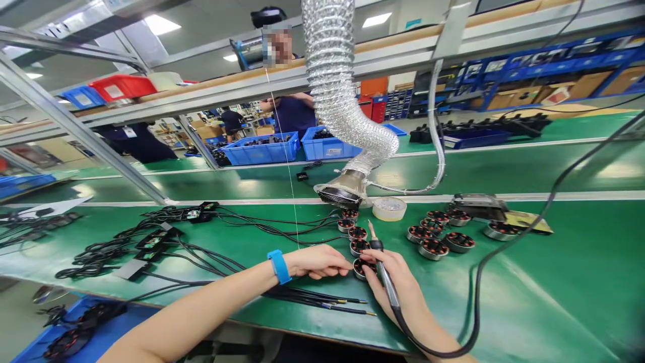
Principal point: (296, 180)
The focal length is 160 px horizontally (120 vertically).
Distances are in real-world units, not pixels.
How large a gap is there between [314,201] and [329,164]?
0.418 metres

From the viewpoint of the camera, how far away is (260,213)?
0.579 meters

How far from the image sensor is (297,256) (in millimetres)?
298

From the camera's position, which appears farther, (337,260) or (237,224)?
(237,224)

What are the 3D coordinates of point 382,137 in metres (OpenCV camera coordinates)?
(0.210, -0.140, 0.384)

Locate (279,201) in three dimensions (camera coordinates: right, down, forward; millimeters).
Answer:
(-60, 101, 603)

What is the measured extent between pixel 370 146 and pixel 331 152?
50.2cm

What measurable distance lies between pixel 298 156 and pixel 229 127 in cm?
335.1

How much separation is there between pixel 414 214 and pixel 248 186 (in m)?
1.083

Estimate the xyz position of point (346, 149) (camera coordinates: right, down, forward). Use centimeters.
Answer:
(28.1, -23.6, 88.0)

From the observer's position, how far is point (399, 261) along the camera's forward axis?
0.882 ft

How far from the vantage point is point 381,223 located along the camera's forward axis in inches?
18.75

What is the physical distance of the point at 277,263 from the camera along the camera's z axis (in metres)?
0.292

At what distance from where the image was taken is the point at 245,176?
118.2 cm

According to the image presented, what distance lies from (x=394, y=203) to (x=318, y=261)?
342 mm

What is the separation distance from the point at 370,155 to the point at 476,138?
74.2 centimetres

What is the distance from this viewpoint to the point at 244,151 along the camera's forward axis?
3.456 ft

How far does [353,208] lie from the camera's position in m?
0.481

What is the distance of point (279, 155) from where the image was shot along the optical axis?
98.2 centimetres
